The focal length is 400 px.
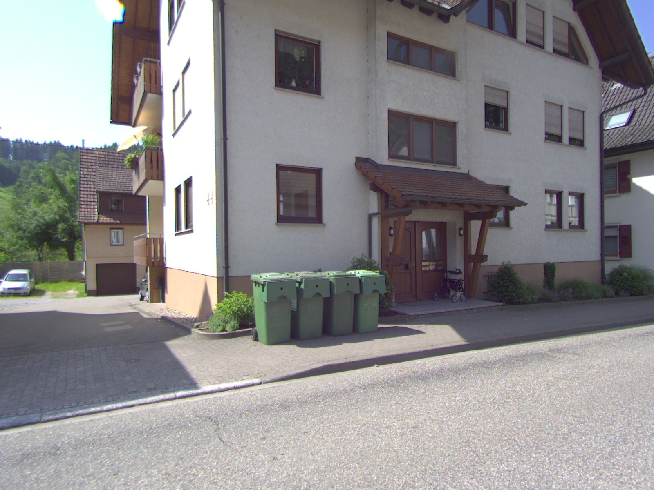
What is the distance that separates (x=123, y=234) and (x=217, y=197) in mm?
27019

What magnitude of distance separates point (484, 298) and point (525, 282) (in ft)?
7.89

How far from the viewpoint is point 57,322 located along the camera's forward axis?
9.22m

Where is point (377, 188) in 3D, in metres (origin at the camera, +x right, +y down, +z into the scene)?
(1.19, -1.30, 9.60)

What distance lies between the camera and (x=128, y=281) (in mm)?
31619

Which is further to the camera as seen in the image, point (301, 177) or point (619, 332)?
point (301, 177)

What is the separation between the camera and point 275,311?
20.7ft

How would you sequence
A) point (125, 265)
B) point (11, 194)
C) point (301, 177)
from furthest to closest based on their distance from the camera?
1. point (11, 194)
2. point (125, 265)
3. point (301, 177)

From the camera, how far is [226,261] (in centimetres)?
809

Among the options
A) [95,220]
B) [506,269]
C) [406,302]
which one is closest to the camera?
[406,302]

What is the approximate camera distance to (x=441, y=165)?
10.8 metres

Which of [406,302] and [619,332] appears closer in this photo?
[619,332]

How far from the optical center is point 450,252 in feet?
36.6

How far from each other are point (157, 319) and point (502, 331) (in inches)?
292

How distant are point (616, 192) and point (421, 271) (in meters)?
15.0

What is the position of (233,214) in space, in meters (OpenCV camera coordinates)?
(-1.93, -0.60, 8.18)

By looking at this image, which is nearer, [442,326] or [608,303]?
[442,326]

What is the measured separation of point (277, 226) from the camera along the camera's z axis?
8.70 metres

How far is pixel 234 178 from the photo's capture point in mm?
8172

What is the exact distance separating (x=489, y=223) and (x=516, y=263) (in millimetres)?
1821

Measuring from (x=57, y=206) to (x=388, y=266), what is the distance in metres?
35.8

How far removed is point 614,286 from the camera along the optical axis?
1438cm

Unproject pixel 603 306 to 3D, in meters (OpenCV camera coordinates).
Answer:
(7.39, 1.57, 11.18)
